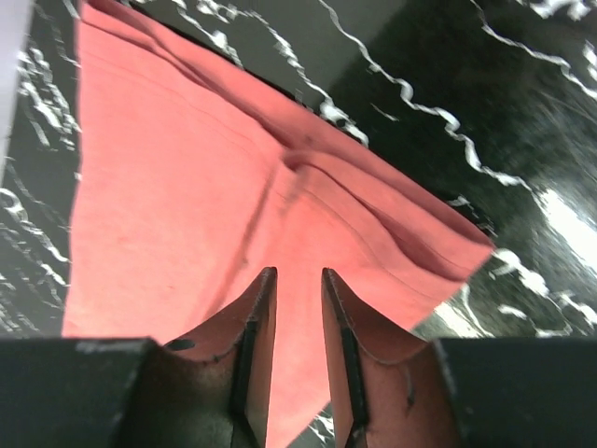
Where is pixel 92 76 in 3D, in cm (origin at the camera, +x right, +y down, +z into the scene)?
(-12.8, -9.3, 22.1)

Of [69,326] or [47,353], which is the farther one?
[69,326]

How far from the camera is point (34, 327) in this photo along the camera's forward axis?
0.43m

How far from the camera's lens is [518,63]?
0.14 m

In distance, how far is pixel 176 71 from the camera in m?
0.20

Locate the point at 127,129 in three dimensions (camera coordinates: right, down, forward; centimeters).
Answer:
(-11.1, -6.3, 23.1)

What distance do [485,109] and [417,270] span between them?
0.265 ft

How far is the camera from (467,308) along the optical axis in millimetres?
189

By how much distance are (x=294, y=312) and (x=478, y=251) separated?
0.12 meters

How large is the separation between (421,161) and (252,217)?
0.325ft

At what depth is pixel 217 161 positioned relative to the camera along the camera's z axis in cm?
21.1

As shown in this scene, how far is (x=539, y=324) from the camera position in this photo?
0.580ft

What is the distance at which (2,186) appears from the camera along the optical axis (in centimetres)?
33.1

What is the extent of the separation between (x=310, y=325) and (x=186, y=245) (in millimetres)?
101

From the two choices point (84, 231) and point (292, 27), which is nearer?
point (292, 27)

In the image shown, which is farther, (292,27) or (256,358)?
(292,27)

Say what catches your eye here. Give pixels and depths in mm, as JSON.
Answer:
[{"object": "red cloth", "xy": [178, 187], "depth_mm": 232}]

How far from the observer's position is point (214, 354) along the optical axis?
6.5cm
